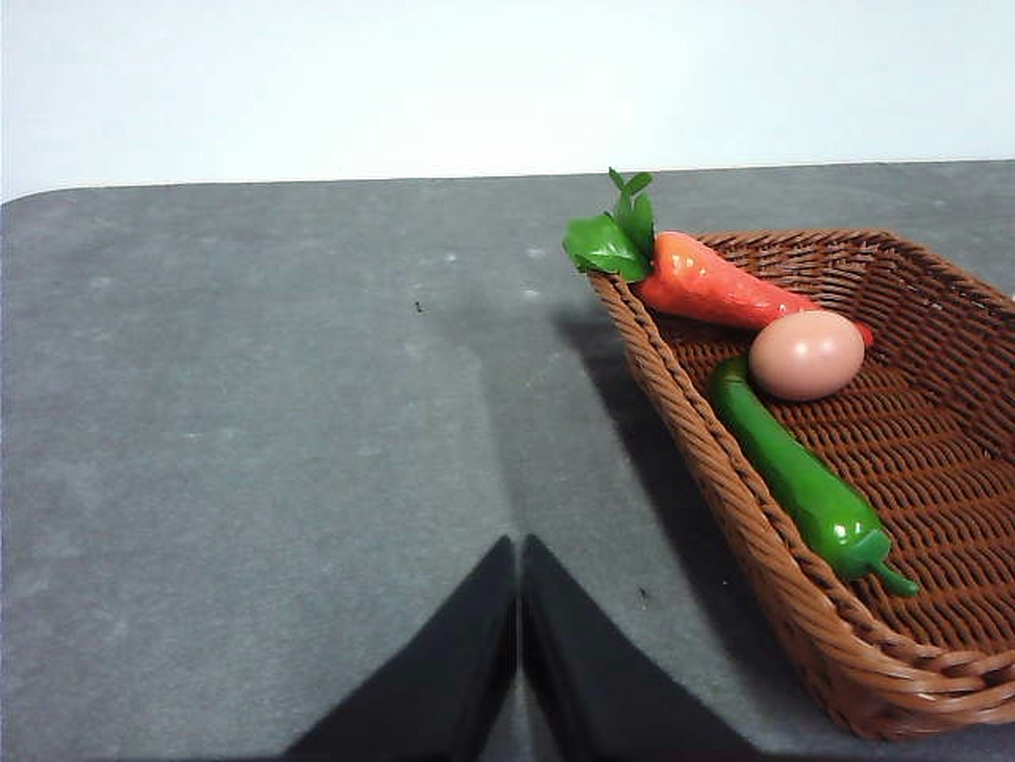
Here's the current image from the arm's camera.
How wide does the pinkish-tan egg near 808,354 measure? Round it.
0.05 metres
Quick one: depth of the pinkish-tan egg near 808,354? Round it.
0.35 metres
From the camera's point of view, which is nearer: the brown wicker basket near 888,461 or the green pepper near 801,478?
the green pepper
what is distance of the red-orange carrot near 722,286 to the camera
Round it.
0.37 metres
